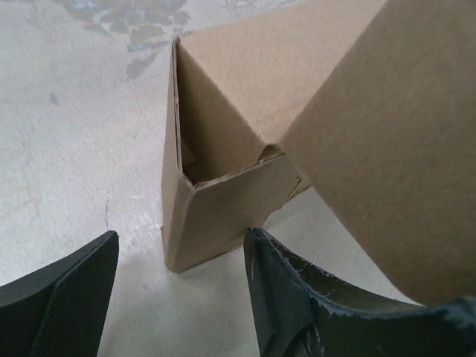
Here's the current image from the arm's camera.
Sideways adjustment for the cardboard at (398,143)?
1.7 in right
